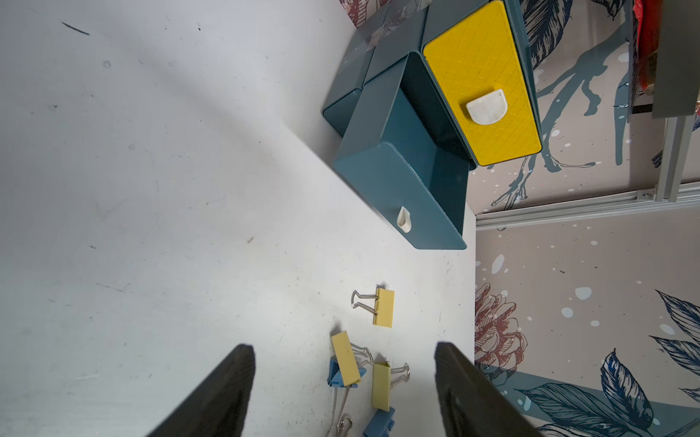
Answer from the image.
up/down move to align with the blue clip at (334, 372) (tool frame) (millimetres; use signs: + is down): +207
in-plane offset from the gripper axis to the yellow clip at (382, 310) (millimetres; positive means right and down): +57, +205
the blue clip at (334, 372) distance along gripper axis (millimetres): 122
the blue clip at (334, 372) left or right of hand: left
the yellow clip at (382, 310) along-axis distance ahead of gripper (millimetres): 209
